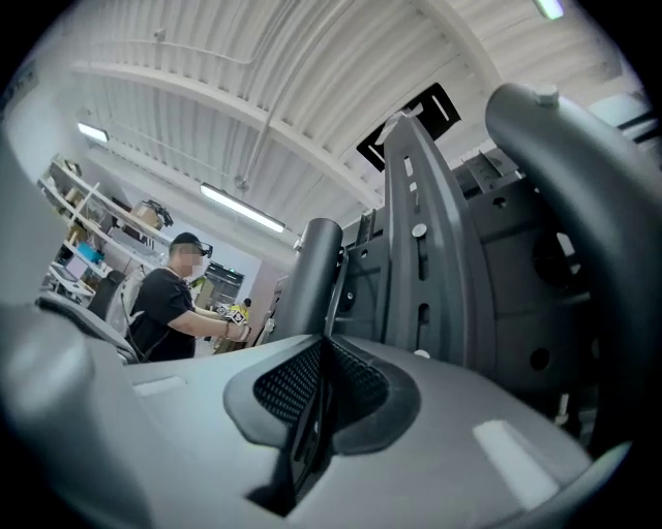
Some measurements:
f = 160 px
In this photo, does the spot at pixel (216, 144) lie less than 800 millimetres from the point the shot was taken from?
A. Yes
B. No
B

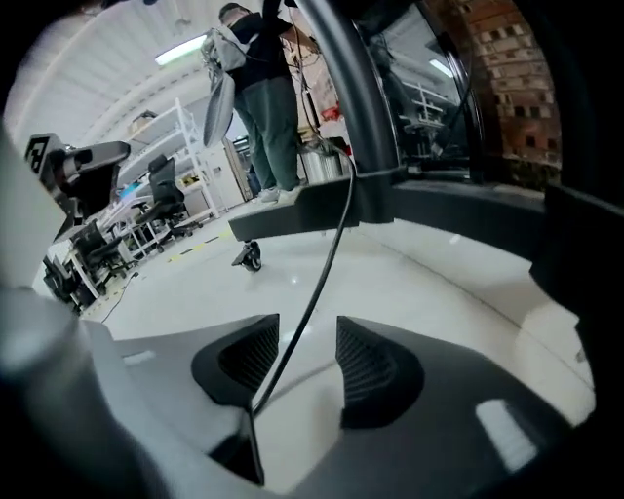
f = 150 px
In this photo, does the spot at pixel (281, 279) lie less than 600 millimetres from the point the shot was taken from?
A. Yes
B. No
A

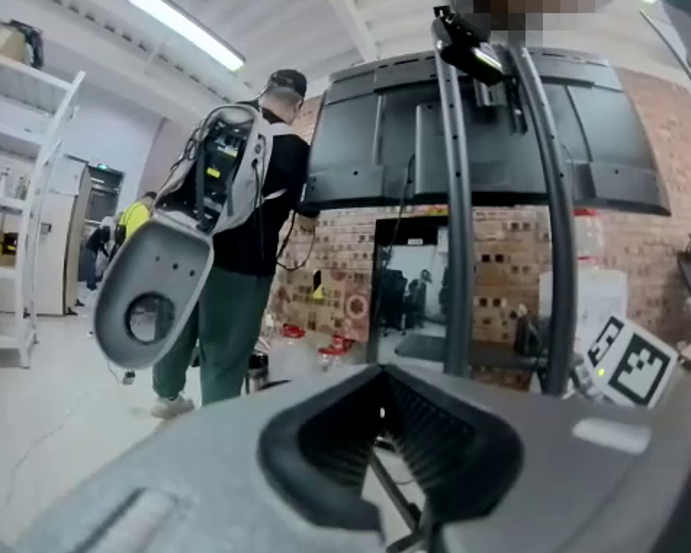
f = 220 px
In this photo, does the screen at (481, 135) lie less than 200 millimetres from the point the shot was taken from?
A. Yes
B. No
B

